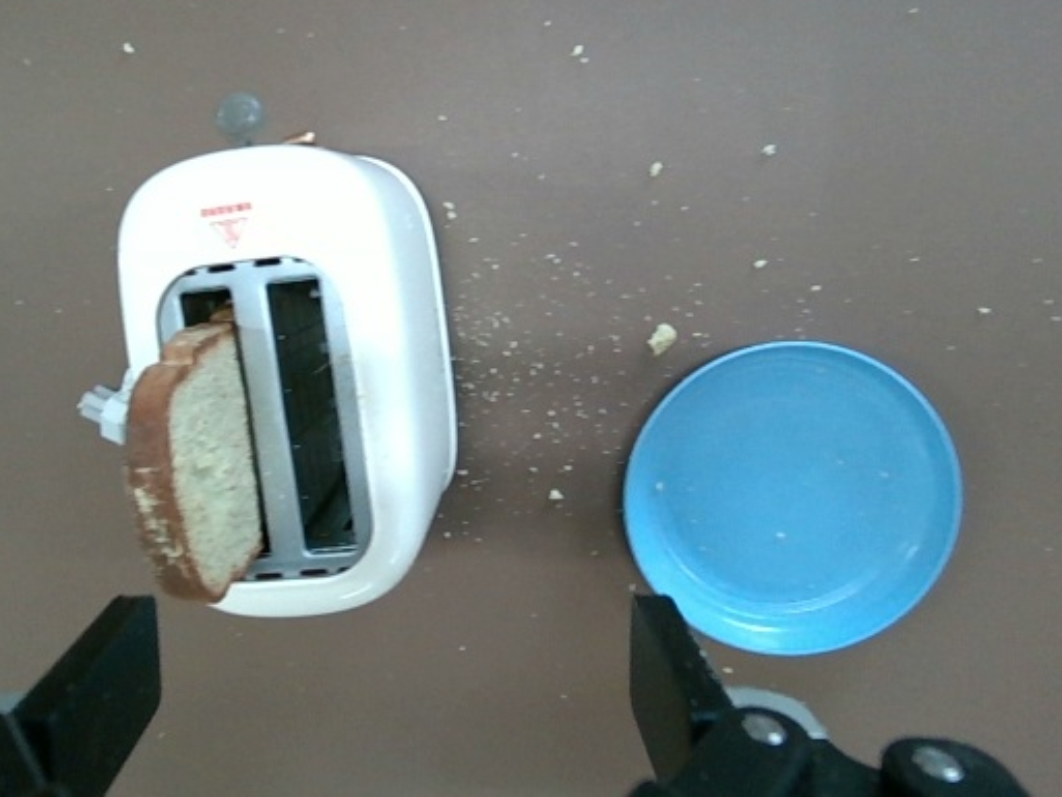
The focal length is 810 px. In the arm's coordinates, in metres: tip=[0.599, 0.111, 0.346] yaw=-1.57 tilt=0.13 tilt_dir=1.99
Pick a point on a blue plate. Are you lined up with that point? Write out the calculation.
Blue plate: pixel (793, 477)
Going straight down, the gripper lands at: (496, 328)
Gap right in the picture ≈ 0.185 m
Gap up in the picture ≈ -0.094 m
Picture right, in the arm's axes = (cos(yaw), sin(yaw)) = (cos(-1.57), sin(-1.57)) = (0.001, -1.000)
Picture up, in the arm's axes = (-sin(yaw), cos(yaw)) = (1.000, 0.001)
Move = gap right · picture right + gap up · picture up = 0.185 · (0.001, -1.000) + (-0.094) · (1.000, 0.001) = (-0.094, -0.185) m
Goal = tip + move = (0.599, 0.111) + (-0.094, -0.185) = (0.505, -0.074) m
Distance to move = √((-0.094)² + (-0.185)²) = 0.208 m
Lined up (within 0.02 m)? 0.208 ≥ 0.02, so no
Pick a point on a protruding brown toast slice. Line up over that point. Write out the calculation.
Protruding brown toast slice: pixel (189, 435)
Going straight down, the gripper lands at: (496, 328)
Gap right in the picture ≈ -0.109 m
Gap up in the picture ≈ -0.007 m
Picture right, in the arm's axes = (cos(yaw), sin(yaw)) = (cos(-1.57), sin(-1.57)) = (0.001, -1.000)
Picture up, in the arm's axes = (-sin(yaw), cos(yaw)) = (1.000, 0.001)
Move = gap right · picture right + gap up · picture up = -0.109 · (0.001, -1.000) + (-0.007) · (1.000, 0.001) = (-0.007, 0.109) m
Goal = tip + move = (0.599, 0.111) + (-0.007, 0.109) = (0.592, 0.220) m
Distance to move = √((-0.007)² + 0.109²) = 0.109 m
Lined up already (within 0.02 m)? 0.109 ≥ 0.02, so no
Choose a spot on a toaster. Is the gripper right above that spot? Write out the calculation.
Toaster: pixel (309, 239)
Going straight down, the gripper lands at: (496, 328)
Gap right in the picture ≈ -0.073 m
Gap up in the picture ≈ 0.067 m
Picture right, in the arm's axes = (cos(yaw), sin(yaw)) = (cos(-1.57), sin(-1.57)) = (0.001, -1.000)
Picture up, in the arm's axes = (-sin(yaw), cos(yaw)) = (1.000, 0.001)
Move = gap right · picture right + gap up · picture up = -0.073 · (0.001, -1.000) + 0.067 · (1.000, 0.001) = (0.067, 0.073) m
Goal = tip + move = (0.599, 0.111) + (0.067, 0.073) = (0.666, 0.184) m
Distance to move = √(0.067² + 0.073²) = 0.099 m
Lined up (within 0.02 m)? 0.099 ≥ 0.02, so no
